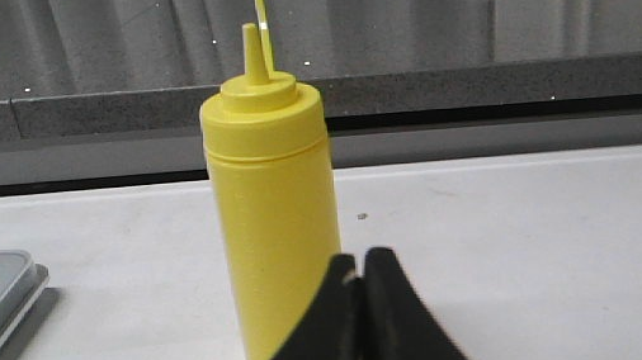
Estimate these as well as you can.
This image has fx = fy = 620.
The arm's lateral step to align the jaws with the tall yellow plastic squeeze bottle is 4.9 cm to the left.
For the fingertips to be even with the tall yellow plastic squeeze bottle, the arm must advance 17.4 cm.
